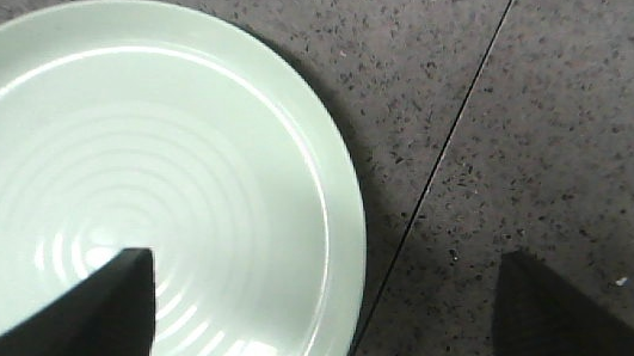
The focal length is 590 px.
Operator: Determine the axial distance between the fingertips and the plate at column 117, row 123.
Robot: Roughly 12.2 centimetres.
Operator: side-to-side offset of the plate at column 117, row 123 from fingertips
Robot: Left by 8.3 centimetres.
